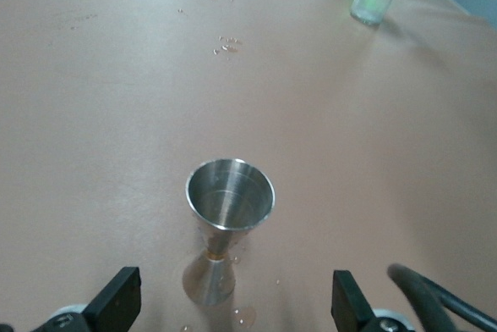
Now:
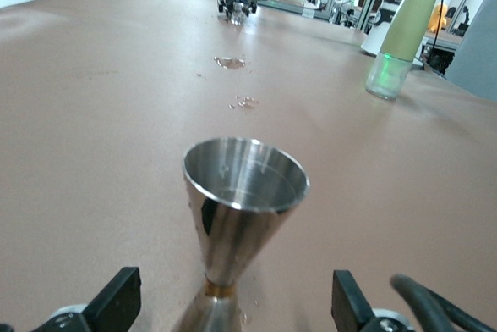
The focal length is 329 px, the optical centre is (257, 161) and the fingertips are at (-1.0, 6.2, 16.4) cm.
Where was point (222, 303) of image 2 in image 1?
[219, 262]
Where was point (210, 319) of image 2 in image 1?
[211, 271]
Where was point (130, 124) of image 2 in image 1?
[121, 84]
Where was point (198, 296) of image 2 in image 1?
[201, 257]
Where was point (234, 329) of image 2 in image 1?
[228, 274]
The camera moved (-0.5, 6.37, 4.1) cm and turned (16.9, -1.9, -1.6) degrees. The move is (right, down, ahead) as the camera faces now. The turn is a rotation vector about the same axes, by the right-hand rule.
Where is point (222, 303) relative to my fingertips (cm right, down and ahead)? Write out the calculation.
Match in image 1: (219, 262)
Lens distortion: small
Without the rotation = (219, 262) rotated by (-16.9, 1.9, 1.6) degrees = (220, 381)
Parallax in y = 381 - 303 = 78 px
Pixels from centre = 381 - 161 = 220 px
Depth = (focal length × move down - pixels from centre × move ahead) / parallax = (329 × 6.37 - 220 × 4.1) / 78 = (2095.73 - 902) / 78 = 1193.73 / 78 = 15.3 cm
Right of the camera = (x - centre x) × depth / focal length = (222 - 257) × 15.3 / 329 = -1.6 cm
Down from the camera = (y - centre y) × depth / focal length = (303 - 161) × 15.3 / 329 = 6.6 cm
From the fingertips = (right, down, depth) - fingertips = (-1.6, 6.6, 15.3) - (-1.0, 6.2, 16.4) = (-0.6, 0.4, -1.1) cm
Between the fingers? yes
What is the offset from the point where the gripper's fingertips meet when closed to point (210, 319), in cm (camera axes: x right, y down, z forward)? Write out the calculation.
Match in image 1: (211, 271)
Lens distortion: small
Without the rotation = (211, 271) rotated by (-16.9, 1.9, 1.6) degrees = (211, 392)
Parallax in y = 392 - 319 = 73 px
Pixels from centre = 392 - 161 = 231 px
Depth = (focal length × move down - pixels from centre × move ahead) / parallax = (329 × 6.37 - 231 × 4.1) / 73 = (2095.73 - 947.1) / 73 = 1148.63 / 73 = 15.7 cm
Right of the camera = (x - centre x) × depth / focal length = (210 - 257) × 15.7 / 329 = -2.2 cm
Down from the camera = (y - centre y) × depth / focal length = (319 - 161) × 15.7 / 329 = 7.5 cm
From the fingertips = (right, down, depth) - fingertips = (-2.2, 7.5, 15.7) - (-1.0, 6.2, 16.4) = (-1.2, 1.3, -0.7) cm
Between the fingers? maybe
